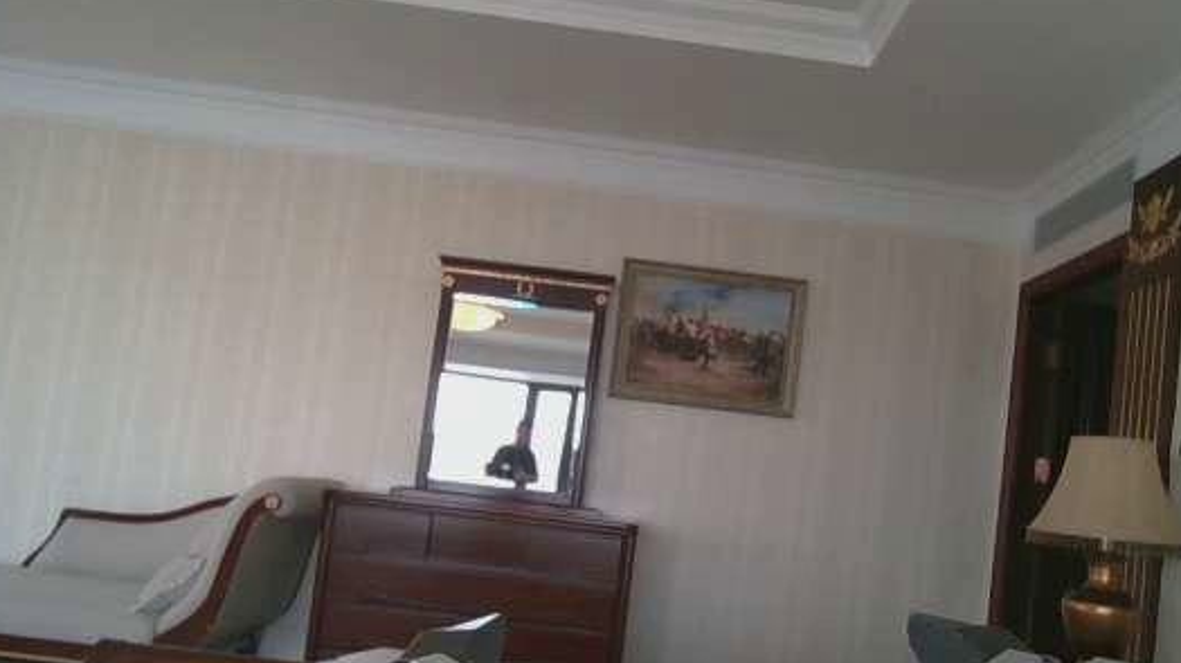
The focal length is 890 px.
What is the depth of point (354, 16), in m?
2.962
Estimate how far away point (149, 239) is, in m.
3.656
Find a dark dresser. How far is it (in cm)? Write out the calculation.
Position in the image: (415, 562)
Edge pixels: (318, 570), (625, 596)
Size in pixels = sqrt((625 - 318)**2 + (596 - 570)**2) = 308 px
True size ~ 111.1 cm
Depth = focal length * true size / size in pixels = 890 * 111.1 / 308 = 321.0 cm
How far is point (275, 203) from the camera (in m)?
3.699
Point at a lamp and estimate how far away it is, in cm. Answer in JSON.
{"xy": [1110, 509], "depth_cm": 242.9}
